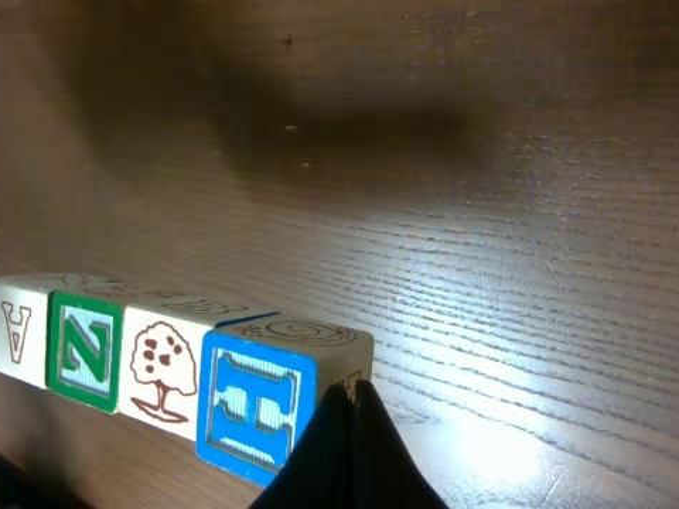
Please estimate how far point (425, 289) lies from point (567, 349). Answer in inches. A rough figure will do. Just about 2 in.
I'd like the distance from the camera to point (567, 349). Answer in inches. A rough figure will do. Around 7 in.
How far does the camera sit from point (10, 55), in inches? A rough figure will do. Somewhere near 11 in.
Which one's further back, point (582, 265) or point (188, 161)? Point (188, 161), it's more distant.
Which is the closer of the two, point (270, 153) or point (525, 130)? It looks like point (525, 130) is nearer.
Point (525, 130) is how far from point (270, 153), in inches? A rough figure will do. Approximately 4 in.
From this vantage point, how far off is point (425, 289), in inches? A rough figure will do. The depth is 8 in.
